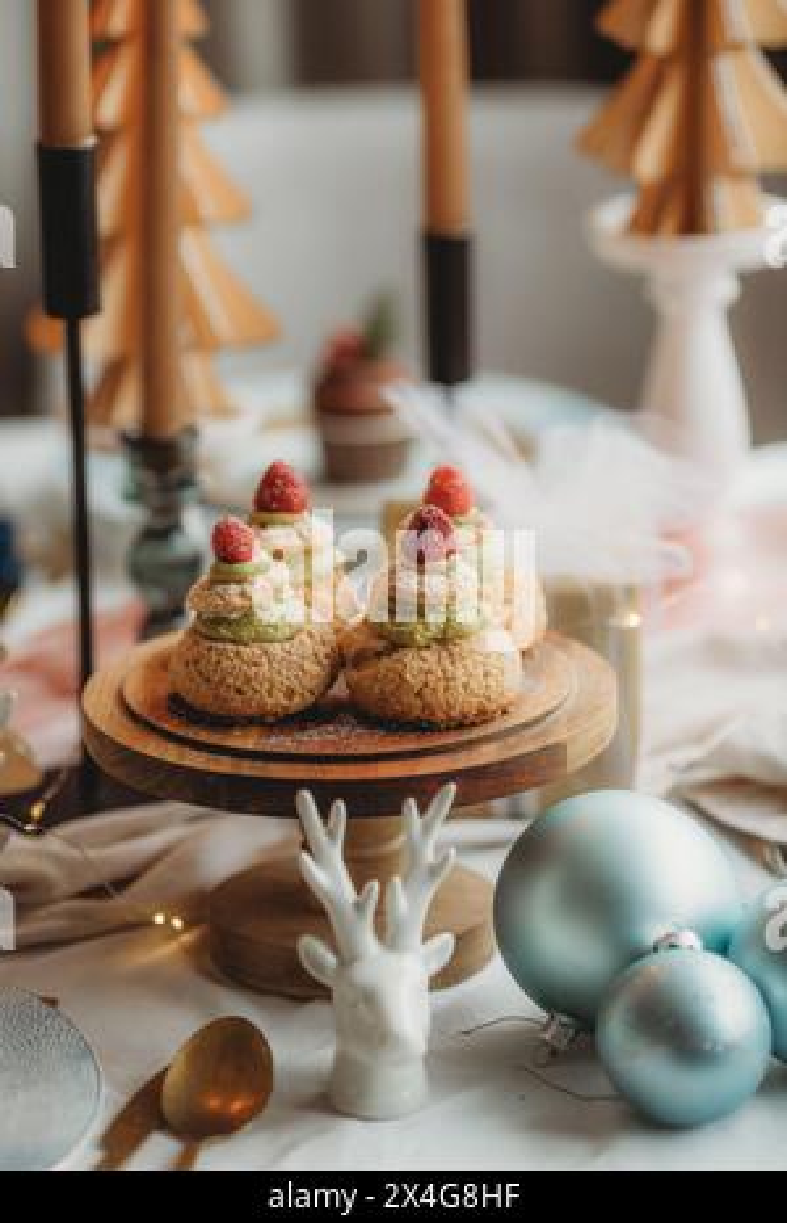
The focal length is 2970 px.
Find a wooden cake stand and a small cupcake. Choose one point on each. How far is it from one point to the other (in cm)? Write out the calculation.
Wooden cake stand: pixel (352, 778), depth ≈ 114.2 cm
Small cupcake: pixel (431, 639), depth ≈ 118.3 cm
Difference in the image plane ≈ 6.1 cm
Depth difference = 118.3 - 114.2 = 4.1 cm
Straight-line distance = √(difference in the image plane² + depth difference²) = √(6.1² + 4.1²) = 7.3 cm
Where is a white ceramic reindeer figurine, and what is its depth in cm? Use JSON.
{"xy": [379, 961], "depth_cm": 111.7}
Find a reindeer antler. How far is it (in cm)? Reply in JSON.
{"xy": [337, 880], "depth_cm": 112.5}
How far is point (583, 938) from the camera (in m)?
1.152
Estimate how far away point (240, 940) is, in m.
1.232
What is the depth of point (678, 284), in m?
1.639
